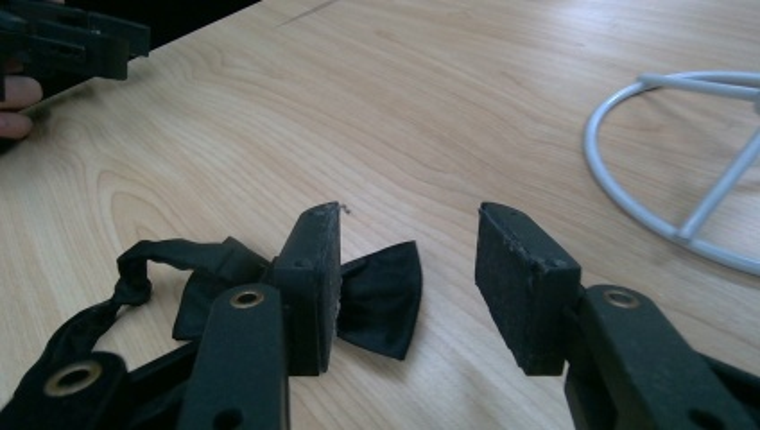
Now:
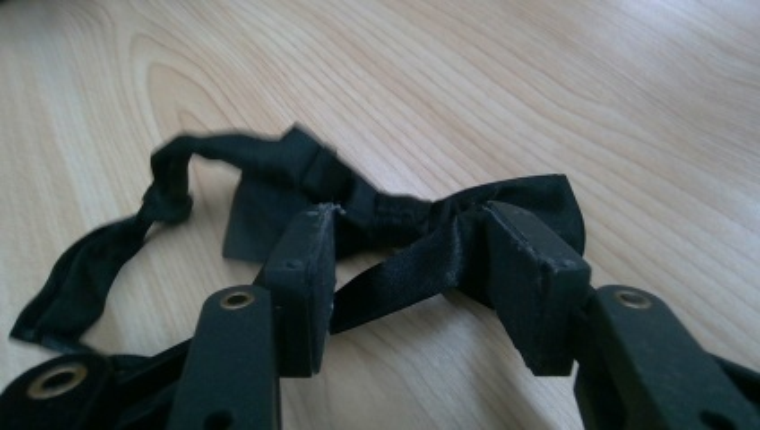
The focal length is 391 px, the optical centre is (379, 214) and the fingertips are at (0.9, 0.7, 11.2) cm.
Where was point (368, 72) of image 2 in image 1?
[278, 175]
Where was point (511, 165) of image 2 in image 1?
[382, 230]
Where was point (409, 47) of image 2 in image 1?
[309, 150]
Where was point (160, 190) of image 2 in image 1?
[126, 282]
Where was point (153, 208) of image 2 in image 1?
[121, 294]
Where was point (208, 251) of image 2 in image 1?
[161, 331]
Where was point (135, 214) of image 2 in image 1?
[108, 299]
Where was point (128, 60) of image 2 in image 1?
[96, 192]
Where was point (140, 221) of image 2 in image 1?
[113, 303]
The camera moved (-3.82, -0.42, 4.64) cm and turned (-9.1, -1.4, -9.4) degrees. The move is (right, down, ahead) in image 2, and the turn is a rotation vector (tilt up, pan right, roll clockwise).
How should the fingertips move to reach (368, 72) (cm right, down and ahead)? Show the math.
Same point in image 1: (278, 175)
Lens distortion: small
Without the rotation = (278, 175) rotated by (9.1, 1.4, 9.4) degrees = (298, 96)
Parallax in x = 298 − 368 = -70 px
Pixels from centre = 298 − 379 = -81 px
Depth = (focal length × move right − pixels from centre × move ahead) / parallax = (391 × (-3.82) − (-81) × 4.64) / (-70) = (-1493.62 − (-375.84)) / (-70) = -1117.78 / (-70) = 16.0 cm
Right of the camera = (x − centre x) × depth / focal length = (368 − 379) × 16.0 / 391 = -0.5 cm
Down from the camera = (y − centre y) × depth / focal length = (72 − 214) × 16.0 / 391 = -5.8 cm
From the fingertips = (right, down, depth) − fingertips = (-0.5, -5.8, 16.0) − (0.9, 0.7, 11.2) = (-1.4, -6.5, 4.8) cm
Between the fingers? no
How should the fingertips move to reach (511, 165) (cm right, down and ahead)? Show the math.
Same point in image 1: (382, 230)
Lens distortion: small
Without the rotation = (382, 230) rotated by (9.1, 1.4, 9.4) degrees = (394, 169)
Parallax in x = 394 − 511 = -117 px
Pixels from centre = 394 − 379 = 15 px
Depth = (focal length × move right − pixels from centre × move ahead) / parallax = (391 × (-3.82) − 15 × 4.64) / (-117) = (-1493.62 − 69.6) / (-117) = -1563.22 / (-117) = 13.4 cm
Right of the camera = (x − centre x) × depth / focal length = (511 − 379) × 13.4 / 391 = 4.5 cm
Down from the camera = (y − centre y) × depth / focal length = (165 − 214) × 13.4 / 391 = -1.7 cm
From the fingertips = (right, down, depth) − fingertips = (4.5, -1.7, 13.4) − (0.9, 0.7, 11.2) = (3.6, -2.4, 2.2) cm
Between the fingers? no
